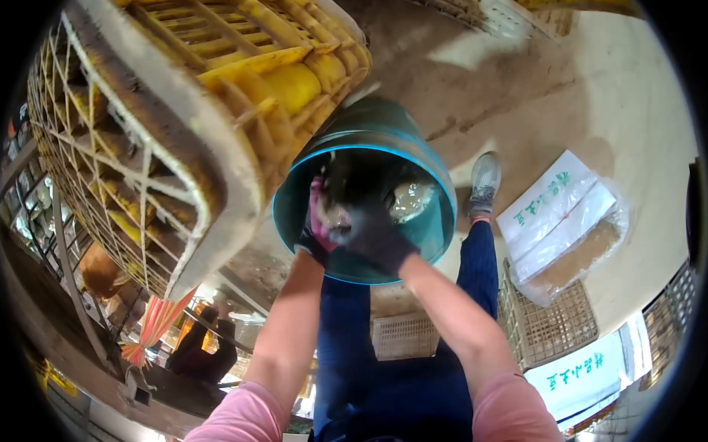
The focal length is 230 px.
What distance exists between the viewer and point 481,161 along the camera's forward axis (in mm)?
603

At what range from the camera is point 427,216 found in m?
0.482

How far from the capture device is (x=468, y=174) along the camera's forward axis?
651 millimetres

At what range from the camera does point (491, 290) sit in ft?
1.665

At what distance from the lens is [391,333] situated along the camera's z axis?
48.15 inches

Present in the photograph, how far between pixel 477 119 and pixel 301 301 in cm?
61.3

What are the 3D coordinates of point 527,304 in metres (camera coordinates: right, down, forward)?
(0.671, 0.328, 0.668)

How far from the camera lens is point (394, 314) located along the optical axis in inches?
52.52

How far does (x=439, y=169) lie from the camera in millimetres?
303

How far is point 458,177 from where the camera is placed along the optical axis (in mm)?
673

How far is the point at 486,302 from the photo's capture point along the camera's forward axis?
1.601ft

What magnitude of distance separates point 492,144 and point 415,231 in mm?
365

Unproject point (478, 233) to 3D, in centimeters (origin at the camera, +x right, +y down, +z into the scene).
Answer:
(36.6, 3.8, 61.2)

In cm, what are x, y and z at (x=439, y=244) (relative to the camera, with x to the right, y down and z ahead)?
(15.6, 4.3, 40.2)
